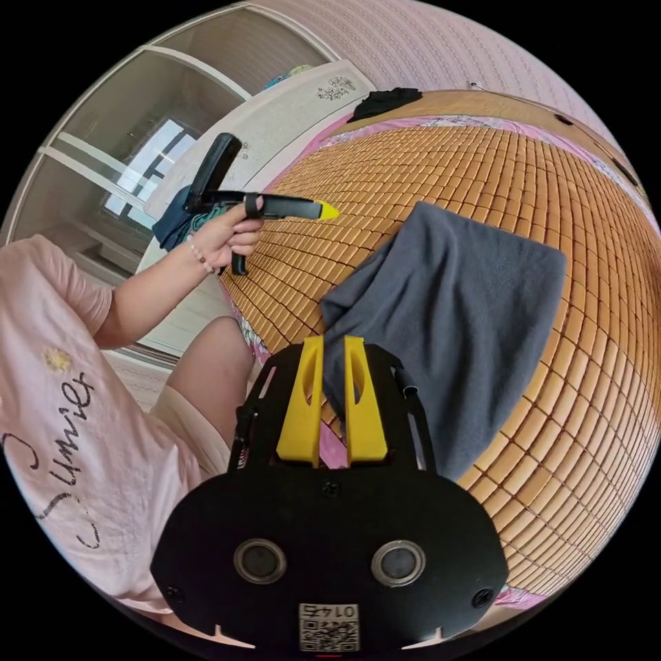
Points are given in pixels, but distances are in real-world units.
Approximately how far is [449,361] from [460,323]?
39mm

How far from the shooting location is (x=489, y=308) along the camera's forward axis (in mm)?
150

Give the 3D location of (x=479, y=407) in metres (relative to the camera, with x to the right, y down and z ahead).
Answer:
(0.129, 0.060, 0.132)

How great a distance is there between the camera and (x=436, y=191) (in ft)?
0.769

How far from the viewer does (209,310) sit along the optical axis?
1.180 meters

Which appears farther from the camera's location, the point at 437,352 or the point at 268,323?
the point at 268,323

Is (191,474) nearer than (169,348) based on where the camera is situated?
Yes

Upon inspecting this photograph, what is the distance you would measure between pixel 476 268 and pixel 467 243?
3.9 centimetres

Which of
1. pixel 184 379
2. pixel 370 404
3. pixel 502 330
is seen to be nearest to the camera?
pixel 370 404

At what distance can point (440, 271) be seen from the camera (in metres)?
0.191

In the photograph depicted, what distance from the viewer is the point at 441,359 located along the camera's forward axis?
0.165 meters

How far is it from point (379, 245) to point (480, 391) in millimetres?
225

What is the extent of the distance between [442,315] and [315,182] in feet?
1.886

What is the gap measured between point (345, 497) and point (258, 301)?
1.292ft

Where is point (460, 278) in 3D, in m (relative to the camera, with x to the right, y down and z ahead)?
(0.140, -0.065, 0.176)

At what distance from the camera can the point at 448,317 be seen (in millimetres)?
172

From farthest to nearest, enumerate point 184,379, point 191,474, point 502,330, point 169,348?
point 169,348 > point 184,379 > point 191,474 > point 502,330

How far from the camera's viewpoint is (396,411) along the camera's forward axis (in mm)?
71

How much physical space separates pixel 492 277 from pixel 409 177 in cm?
27.3

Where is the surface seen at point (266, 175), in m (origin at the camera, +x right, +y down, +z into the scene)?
(-0.339, -0.852, 0.770)

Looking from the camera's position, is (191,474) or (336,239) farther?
(336,239)

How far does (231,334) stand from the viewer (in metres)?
0.422

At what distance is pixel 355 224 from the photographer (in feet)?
0.992
